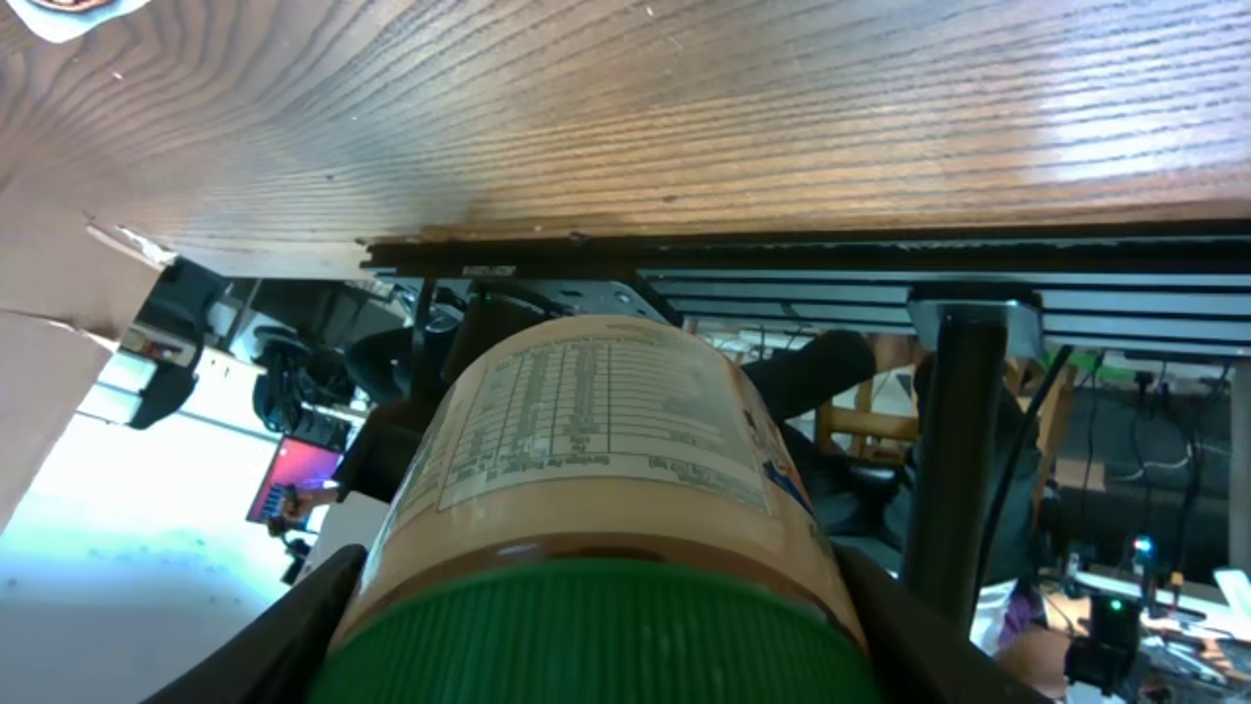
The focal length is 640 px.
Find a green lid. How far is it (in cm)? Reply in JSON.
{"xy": [610, 632], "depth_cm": 5.6}
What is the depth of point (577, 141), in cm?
26.4
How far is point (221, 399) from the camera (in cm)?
359.5
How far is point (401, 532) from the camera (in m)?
0.075
